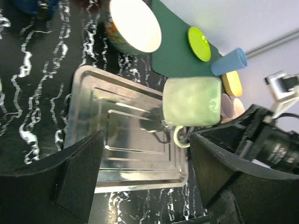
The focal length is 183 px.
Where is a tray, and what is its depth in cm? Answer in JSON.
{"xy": [117, 140], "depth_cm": 40.6}
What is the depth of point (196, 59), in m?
0.73
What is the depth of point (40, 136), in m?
0.31
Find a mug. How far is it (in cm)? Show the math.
Location: (191, 100)
Edge pixels: (162, 112), (220, 112)
Apparent size = 220 - 162 = 58 px
Actual size: about 9.1 cm
Depth = focal length * actual size / apparent size = 183 * 9.1 / 58 = 28.7 cm
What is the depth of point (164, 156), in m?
0.49
